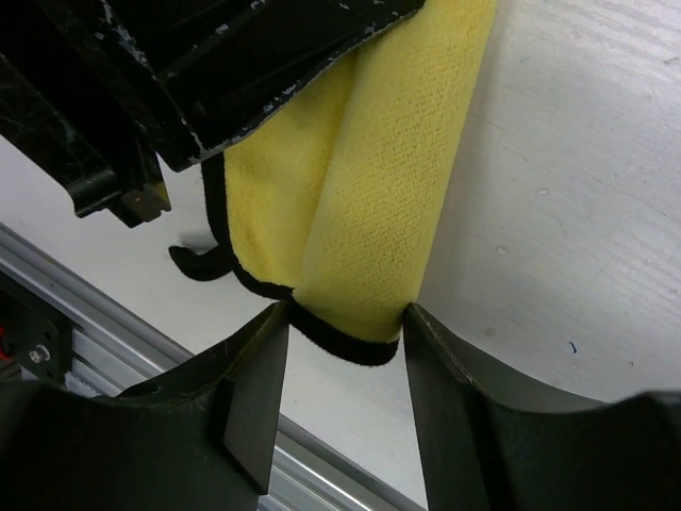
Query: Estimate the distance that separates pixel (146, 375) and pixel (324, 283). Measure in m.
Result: 0.195 metres
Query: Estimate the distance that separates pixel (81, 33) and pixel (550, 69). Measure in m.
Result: 0.123 metres
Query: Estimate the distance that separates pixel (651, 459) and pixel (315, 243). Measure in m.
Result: 0.120 metres
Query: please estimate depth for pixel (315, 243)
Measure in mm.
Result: 145 millimetres
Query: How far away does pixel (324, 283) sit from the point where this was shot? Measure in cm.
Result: 14.3 centimetres
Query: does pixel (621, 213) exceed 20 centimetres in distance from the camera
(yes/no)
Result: no
